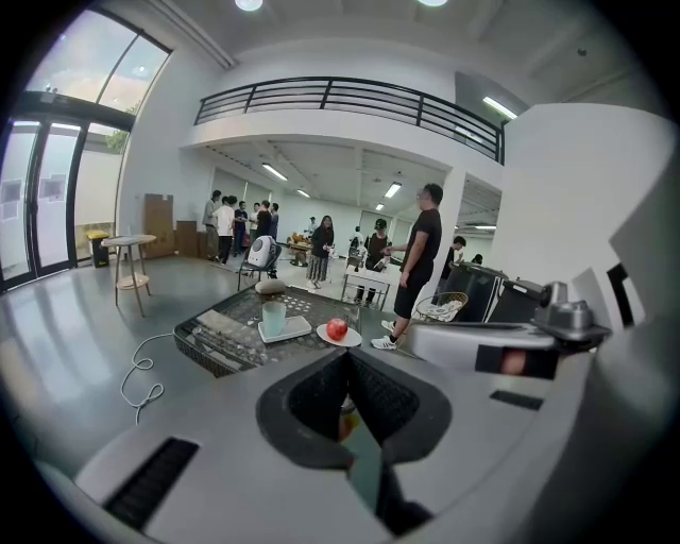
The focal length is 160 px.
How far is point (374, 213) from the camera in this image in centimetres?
581.1

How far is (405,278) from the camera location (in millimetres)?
1357

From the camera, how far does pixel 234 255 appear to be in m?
4.033

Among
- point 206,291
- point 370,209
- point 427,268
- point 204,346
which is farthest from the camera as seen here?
point 370,209

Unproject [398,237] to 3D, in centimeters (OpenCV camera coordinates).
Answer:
(238.5, -142.4, 637.6)

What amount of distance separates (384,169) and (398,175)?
1.335 ft

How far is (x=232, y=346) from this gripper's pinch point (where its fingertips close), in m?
0.512

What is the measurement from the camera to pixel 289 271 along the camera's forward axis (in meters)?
4.008

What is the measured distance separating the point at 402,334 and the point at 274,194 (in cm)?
652.5

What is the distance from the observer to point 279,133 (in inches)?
75.21

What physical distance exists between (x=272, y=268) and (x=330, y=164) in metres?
3.027

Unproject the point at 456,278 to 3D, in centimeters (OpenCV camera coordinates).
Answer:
(139.4, 8.8, 170.8)

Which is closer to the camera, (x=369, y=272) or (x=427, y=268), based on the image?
(x=427, y=268)

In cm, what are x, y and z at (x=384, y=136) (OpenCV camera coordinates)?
(60.3, -191.9, 184.0)

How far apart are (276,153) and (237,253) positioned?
9.577 ft

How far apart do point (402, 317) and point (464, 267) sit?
3.108 feet

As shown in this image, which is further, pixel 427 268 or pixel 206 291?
pixel 206 291

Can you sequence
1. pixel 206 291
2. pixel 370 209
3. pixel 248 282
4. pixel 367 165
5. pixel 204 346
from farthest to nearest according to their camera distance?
pixel 370 209 > pixel 367 165 > pixel 248 282 > pixel 206 291 > pixel 204 346

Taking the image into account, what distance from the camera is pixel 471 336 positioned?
0.284 feet

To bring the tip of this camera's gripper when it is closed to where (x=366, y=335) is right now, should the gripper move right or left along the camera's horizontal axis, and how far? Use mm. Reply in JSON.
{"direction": "right", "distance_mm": 260}

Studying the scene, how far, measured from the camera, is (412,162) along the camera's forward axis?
252.2 centimetres

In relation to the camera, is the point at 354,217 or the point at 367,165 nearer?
the point at 367,165

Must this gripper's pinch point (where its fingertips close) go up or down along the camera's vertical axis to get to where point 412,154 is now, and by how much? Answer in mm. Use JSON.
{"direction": "up", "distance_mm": 1760}

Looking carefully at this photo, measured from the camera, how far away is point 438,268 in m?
2.203

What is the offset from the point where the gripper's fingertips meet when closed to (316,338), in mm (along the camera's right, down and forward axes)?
(-105, 203, 474)

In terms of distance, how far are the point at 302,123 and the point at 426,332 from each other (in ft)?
9.606

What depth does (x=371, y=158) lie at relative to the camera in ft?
9.310
